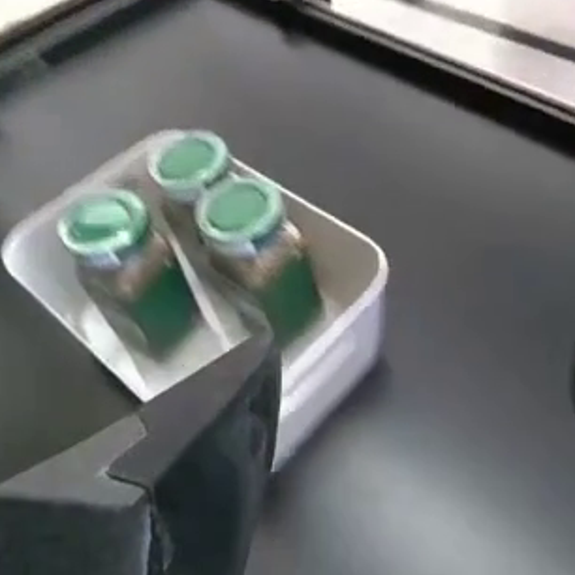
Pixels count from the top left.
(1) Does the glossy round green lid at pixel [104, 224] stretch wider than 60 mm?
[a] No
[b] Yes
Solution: [a]
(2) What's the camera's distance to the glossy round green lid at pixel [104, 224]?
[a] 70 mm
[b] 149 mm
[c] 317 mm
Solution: [c]
